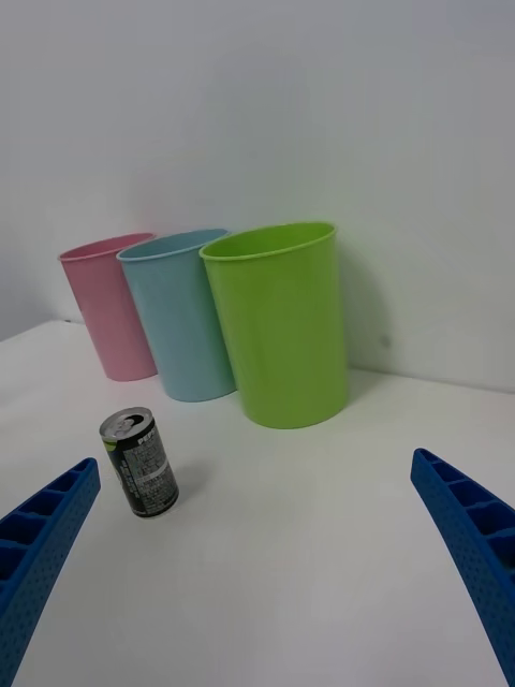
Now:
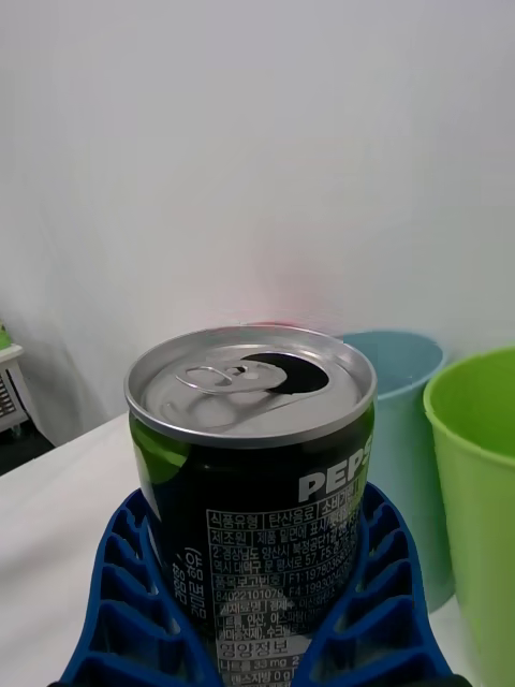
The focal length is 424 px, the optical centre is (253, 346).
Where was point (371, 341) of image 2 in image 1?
[196, 235]
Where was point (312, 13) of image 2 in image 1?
[144, 6]
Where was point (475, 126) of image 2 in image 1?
[238, 94]
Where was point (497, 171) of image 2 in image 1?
[251, 122]
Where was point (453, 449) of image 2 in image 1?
[206, 263]
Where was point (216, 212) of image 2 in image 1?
[91, 146]
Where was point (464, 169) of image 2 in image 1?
[235, 120]
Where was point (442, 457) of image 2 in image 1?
[206, 273]
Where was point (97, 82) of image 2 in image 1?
out of view
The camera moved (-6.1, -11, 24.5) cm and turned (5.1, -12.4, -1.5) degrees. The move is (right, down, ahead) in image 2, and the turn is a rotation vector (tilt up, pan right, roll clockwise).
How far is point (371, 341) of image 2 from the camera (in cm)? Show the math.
Match in image 1: (196, 235)
Lens distortion: small
Corrected for the turn = (196, 235) rotated by (-5.1, 12.4, 1.5) degrees = (291, 275)
Shift in x = 291 - 371 = -80 px
Pixels from centre = 291 - 253 = 38 px
Depth = (focal length · move right - pixels from centre · move ahead) / shift = (424 · (-6.1) - 38 · 24.5) / (-80) = (-2586.4 - 931) / (-80) = -3517.4 / (-80) = 44.0 cm
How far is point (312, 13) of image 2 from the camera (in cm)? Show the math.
Match in image 1: (144, 6)
Lens distortion: too large to triangulate
Estimated depth ≈ 38.0 cm
